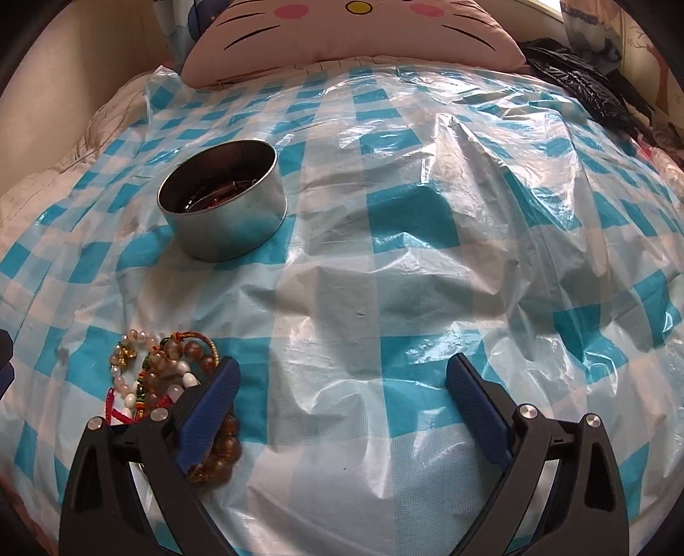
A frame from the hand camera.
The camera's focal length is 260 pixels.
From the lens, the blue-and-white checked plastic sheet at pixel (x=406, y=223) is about 6.6 inches away.
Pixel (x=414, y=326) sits 5.2 inches from the camera.
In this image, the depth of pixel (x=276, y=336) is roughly 5.1 inches.
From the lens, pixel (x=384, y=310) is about 5.4 inches away.
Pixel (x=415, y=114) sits 10.2 inches from the camera.
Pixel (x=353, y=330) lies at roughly 5.2 inches from the camera.
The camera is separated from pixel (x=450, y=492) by 2.6 inches.
